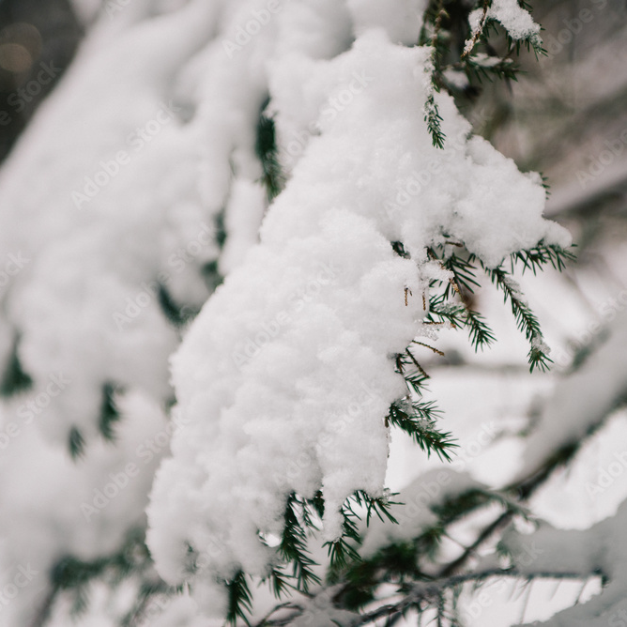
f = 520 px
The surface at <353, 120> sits 0.331 m from the camera.
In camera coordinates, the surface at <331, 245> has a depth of 0.309 m.
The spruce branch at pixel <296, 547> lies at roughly 0.314 m from the camera.
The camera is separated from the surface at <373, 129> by 0.325 m.
